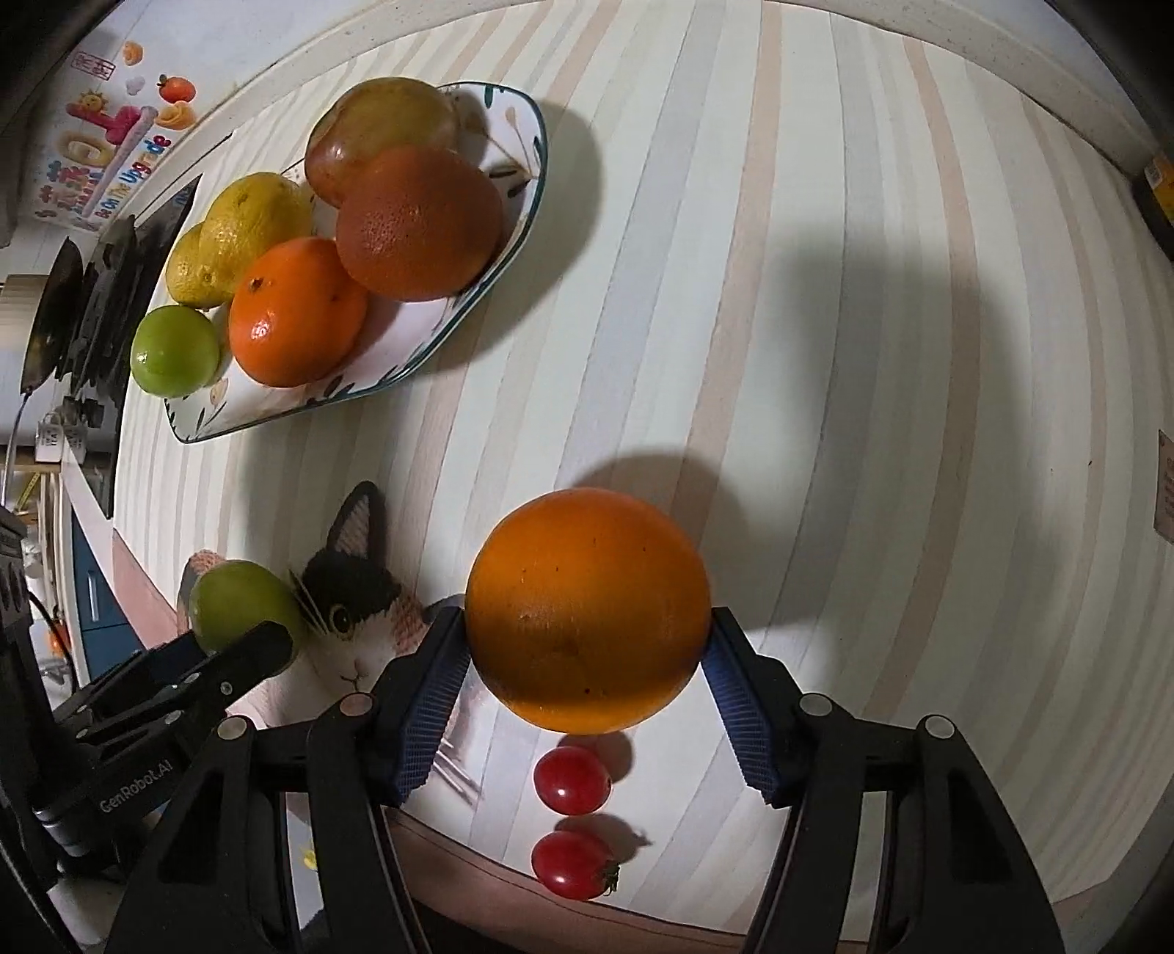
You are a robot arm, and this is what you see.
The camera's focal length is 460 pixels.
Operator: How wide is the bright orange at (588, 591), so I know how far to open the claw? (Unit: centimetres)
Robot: 5.3 centimetres
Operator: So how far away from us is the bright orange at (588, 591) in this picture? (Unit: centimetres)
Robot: 8.5 centimetres
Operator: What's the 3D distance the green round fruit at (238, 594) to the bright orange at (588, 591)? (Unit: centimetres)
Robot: 13.9 centimetres
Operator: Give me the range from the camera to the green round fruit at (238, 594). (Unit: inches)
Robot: 5.1 inches
